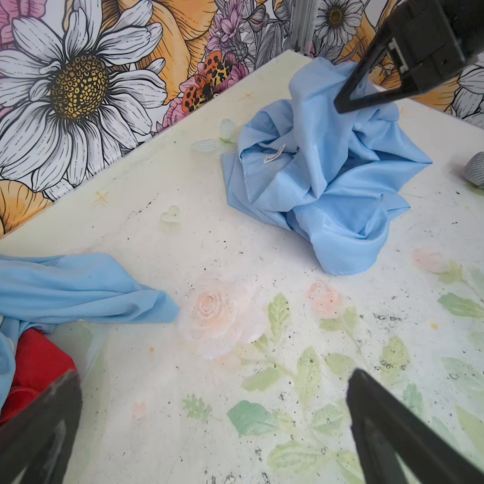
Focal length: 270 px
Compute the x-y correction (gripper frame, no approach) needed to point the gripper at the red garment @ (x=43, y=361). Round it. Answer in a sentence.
Shift 0.18 m to the left and 0.16 m down.
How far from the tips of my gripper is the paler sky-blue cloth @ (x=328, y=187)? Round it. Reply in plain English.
Distance from the fingertips to the paler sky-blue cloth @ (x=328, y=187): 0.30 m.
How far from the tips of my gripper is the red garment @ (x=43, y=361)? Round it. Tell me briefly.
Distance from the fingertips to the red garment @ (x=43, y=361): 0.28 m.
